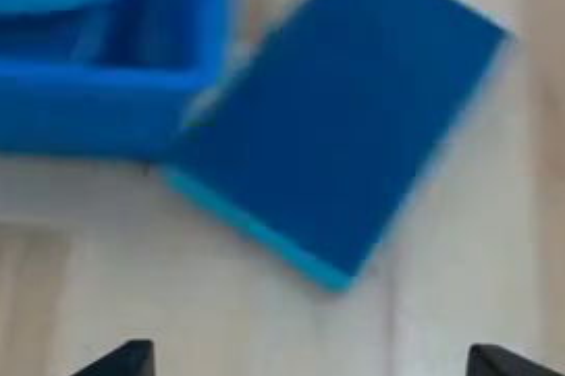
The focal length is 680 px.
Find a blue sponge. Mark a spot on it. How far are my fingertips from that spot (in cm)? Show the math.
Where the fingertips would meet: at (315, 368), depth: about 10.9 cm
Blue sponge: at (343, 113), depth: about 21.0 cm
Ahead = object depth - fingertip depth = 21.0 - 10.9 = 10.1 cm
Right of the fingertips: about 1.9 cm
Down from the fingertips: about -6.2 cm
Distance = sqrt(ahead^2 + right^2 + down^2) = sqrt(10.1^2 + 1.9^2 + (-6.2)^2) = 12.0 cm
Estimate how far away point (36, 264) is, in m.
0.192
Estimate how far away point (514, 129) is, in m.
0.224
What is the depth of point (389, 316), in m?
0.196
